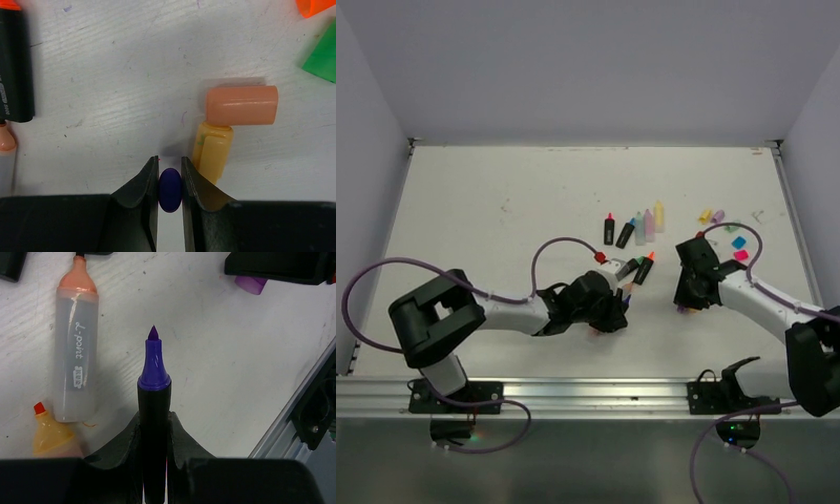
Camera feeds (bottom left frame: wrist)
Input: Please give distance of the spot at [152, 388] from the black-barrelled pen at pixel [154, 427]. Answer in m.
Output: 0.022 m
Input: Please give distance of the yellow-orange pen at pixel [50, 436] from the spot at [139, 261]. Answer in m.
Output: 0.131 m
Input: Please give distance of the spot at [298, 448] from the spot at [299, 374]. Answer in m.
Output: 0.099 m
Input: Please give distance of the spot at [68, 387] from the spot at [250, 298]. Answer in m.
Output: 0.189 m
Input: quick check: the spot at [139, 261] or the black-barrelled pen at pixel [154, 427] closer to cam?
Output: The black-barrelled pen at pixel [154, 427]
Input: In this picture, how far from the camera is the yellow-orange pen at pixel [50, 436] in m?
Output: 0.121 m
